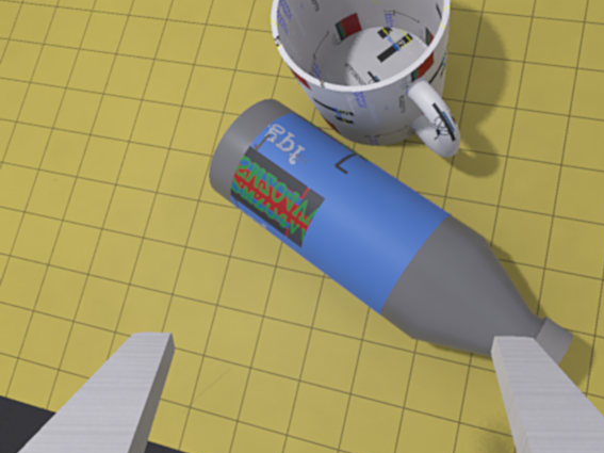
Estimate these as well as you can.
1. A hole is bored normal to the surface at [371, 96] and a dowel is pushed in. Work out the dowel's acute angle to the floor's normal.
approx. 89 degrees
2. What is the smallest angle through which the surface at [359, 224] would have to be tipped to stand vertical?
approx. 87 degrees
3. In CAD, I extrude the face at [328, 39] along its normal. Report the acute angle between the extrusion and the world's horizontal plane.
approx. 3 degrees
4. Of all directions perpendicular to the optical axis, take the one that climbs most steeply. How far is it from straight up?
approx. 72 degrees
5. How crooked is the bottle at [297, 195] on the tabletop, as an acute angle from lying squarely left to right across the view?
approx. 38 degrees
